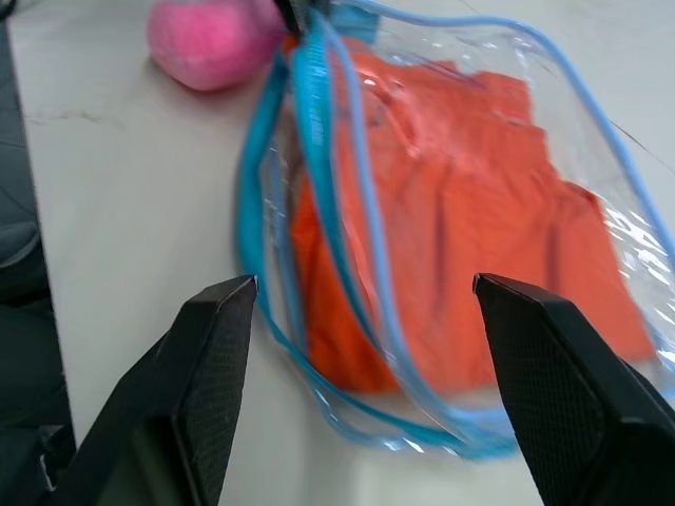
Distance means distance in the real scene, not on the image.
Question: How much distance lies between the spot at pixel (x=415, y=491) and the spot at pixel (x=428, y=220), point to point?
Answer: approx. 11.2 cm

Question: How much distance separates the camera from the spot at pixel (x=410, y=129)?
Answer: approx. 22.2 cm

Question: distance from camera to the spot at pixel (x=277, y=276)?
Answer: approx. 19.1 cm

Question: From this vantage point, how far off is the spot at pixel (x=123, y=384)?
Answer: approx. 6.1 cm

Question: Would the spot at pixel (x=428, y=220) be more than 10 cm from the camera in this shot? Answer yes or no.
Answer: yes

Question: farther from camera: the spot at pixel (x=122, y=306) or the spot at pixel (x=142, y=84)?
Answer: the spot at pixel (x=142, y=84)

